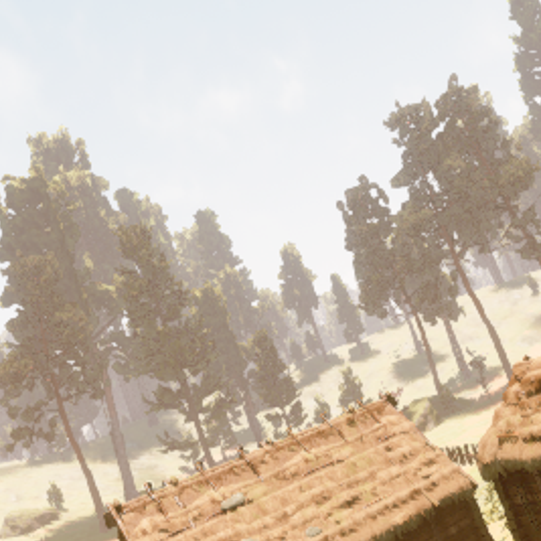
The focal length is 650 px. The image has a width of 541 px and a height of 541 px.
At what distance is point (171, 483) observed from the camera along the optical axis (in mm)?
26038

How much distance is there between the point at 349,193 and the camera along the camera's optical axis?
79531mm

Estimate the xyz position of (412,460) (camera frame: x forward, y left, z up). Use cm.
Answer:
(2657, -609, -813)

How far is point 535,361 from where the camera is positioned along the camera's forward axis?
21522 millimetres

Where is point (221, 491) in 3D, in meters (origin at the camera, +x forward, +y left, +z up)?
(25.59, 1.64, -8.54)

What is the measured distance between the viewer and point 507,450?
68.0 feet

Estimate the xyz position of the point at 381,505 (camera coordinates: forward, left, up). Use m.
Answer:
(24.34, -4.38, -9.12)

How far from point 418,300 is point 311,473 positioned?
48.2m

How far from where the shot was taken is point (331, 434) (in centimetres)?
2818

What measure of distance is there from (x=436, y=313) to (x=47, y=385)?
43666 millimetres

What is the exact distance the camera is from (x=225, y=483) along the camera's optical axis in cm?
2613

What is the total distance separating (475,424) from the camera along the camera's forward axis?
2212 inches

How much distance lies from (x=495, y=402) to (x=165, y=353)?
125 ft

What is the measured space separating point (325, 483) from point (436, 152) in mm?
56978

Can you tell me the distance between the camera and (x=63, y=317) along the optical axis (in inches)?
2888

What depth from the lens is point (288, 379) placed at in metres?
80.4

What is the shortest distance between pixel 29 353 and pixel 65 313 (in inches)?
238
